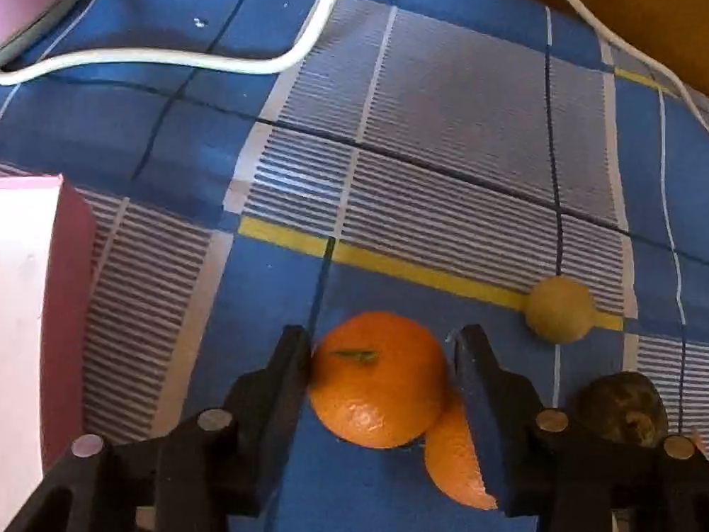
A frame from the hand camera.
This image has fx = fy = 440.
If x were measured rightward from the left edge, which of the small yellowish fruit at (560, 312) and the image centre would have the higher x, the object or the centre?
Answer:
the object
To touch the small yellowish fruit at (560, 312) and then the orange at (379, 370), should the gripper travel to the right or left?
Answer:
left
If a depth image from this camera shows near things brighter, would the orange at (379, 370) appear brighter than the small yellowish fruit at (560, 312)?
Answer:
yes
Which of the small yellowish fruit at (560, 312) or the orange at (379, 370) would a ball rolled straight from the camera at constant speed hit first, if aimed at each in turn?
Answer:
the orange
